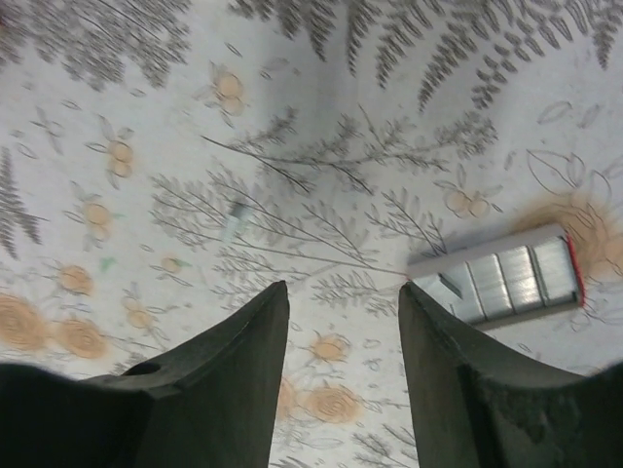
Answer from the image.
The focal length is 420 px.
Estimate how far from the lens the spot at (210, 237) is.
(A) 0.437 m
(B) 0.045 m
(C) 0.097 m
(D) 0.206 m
D
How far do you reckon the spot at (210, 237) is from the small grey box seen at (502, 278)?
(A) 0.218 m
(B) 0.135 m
B
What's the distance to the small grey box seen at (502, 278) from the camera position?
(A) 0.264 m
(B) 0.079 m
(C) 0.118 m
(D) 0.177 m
D
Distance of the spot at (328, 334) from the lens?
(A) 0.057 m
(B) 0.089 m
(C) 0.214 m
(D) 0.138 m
C
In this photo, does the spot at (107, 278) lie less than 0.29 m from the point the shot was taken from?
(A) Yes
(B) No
A
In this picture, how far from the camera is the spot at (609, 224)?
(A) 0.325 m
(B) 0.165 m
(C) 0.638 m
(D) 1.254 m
B
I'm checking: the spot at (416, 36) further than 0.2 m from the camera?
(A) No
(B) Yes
A
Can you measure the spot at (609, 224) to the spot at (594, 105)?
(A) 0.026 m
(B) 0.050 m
B
